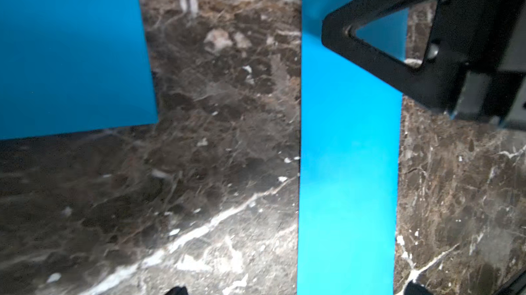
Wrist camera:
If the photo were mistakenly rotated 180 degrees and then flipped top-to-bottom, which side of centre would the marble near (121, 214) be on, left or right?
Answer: right
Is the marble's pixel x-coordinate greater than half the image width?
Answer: no
